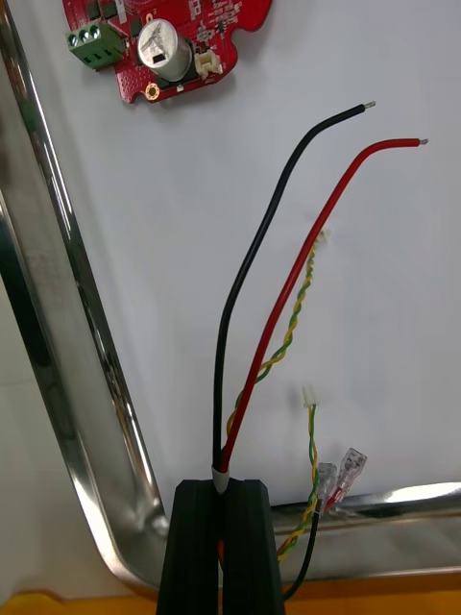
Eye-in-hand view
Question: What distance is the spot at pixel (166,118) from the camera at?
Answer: 6.3 inches

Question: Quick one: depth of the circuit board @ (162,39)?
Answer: 5.1 inches

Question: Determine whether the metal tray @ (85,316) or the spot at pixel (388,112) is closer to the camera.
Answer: The spot at pixel (388,112)

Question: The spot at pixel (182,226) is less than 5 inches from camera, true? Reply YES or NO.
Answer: NO

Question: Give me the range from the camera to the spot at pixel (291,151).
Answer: 6.1 inches

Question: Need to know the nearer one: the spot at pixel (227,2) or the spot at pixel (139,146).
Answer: The spot at pixel (227,2)

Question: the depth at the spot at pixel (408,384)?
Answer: 6.7 inches

